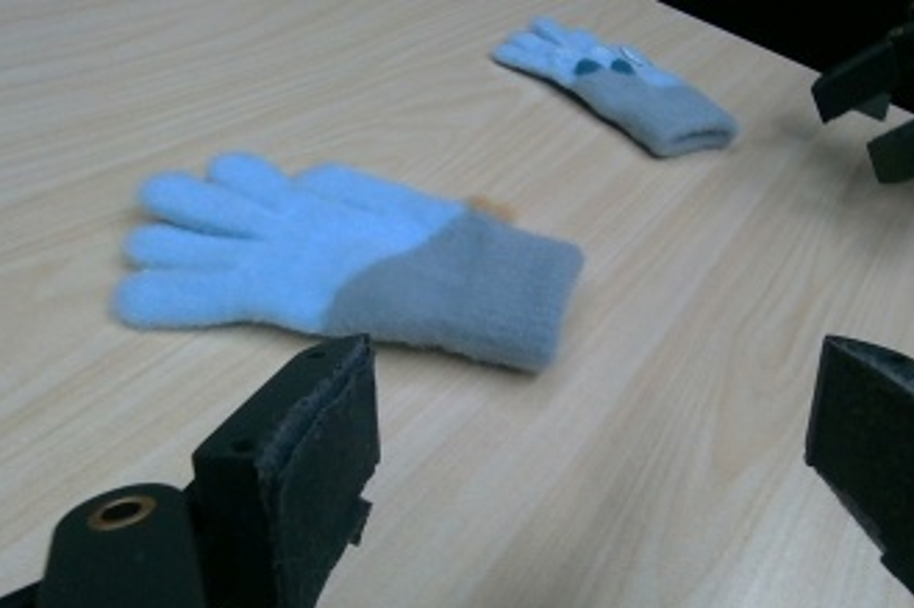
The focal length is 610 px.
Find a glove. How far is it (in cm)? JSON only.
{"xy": [326, 254], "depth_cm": 18.5}
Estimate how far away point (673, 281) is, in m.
0.225
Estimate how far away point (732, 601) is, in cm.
14.7
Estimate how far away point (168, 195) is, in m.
0.186
